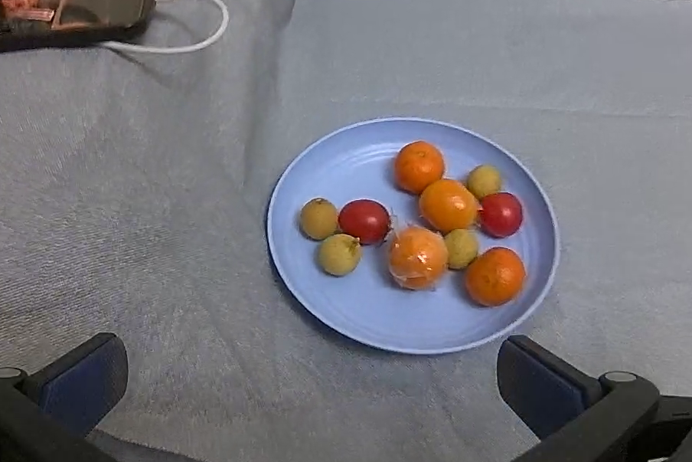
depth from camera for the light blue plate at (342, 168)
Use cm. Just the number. 42.9
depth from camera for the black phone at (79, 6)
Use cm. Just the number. 30.9
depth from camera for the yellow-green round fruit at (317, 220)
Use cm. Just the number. 38.6
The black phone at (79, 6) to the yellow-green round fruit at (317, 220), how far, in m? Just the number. 0.209
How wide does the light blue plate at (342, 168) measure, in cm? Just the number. 20.0
